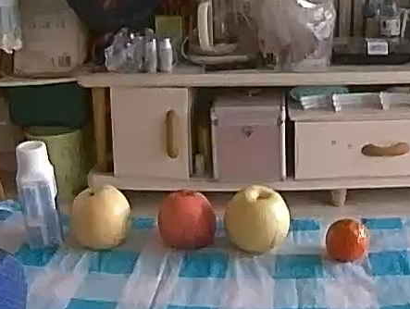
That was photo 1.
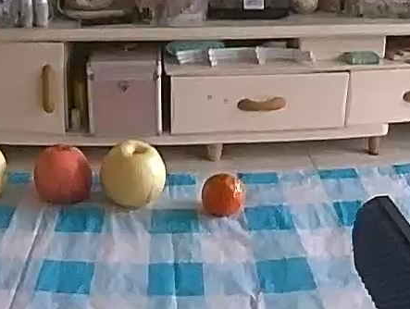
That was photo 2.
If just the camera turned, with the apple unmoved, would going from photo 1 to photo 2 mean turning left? No
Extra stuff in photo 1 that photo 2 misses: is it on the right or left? Left
